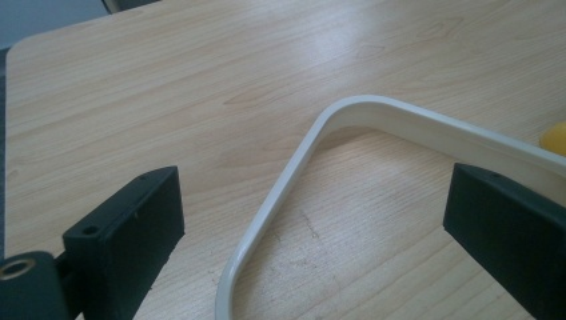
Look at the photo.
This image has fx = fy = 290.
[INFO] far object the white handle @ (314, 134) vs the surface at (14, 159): surface at (14, 159)
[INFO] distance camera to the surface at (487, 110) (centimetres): 22.5
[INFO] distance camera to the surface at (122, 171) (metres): 0.200
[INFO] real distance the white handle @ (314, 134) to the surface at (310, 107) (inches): 2.4
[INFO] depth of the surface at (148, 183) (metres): 0.081
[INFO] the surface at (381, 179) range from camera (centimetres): 19.4
